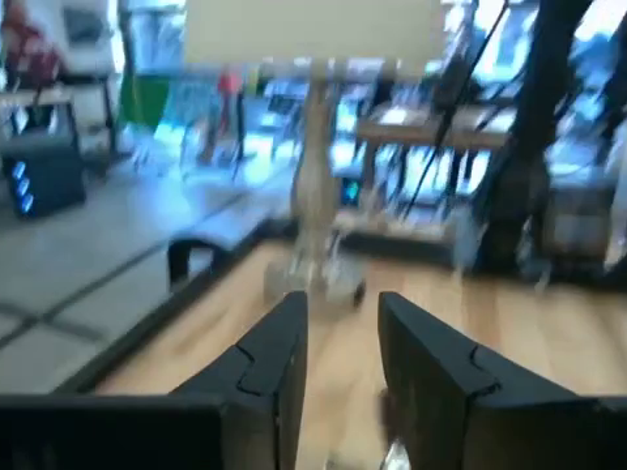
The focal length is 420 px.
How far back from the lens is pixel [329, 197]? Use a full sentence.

Looking through the camera, pixel [329, 197] is about 0.492 m away.

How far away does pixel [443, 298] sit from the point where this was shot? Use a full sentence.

Seen from the camera, pixel [443, 298] lies at a depth of 0.555 m.

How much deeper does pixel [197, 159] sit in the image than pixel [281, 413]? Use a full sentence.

The depth of pixel [197, 159] exceeds that of pixel [281, 413] by 4.262 m.

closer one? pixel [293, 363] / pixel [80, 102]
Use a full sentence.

From the camera's viewpoint, the closer of pixel [293, 363] and pixel [80, 102] is pixel [293, 363].

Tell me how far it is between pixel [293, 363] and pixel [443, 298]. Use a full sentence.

The distance of pixel [293, 363] from pixel [443, 298] is about 0.517 m.

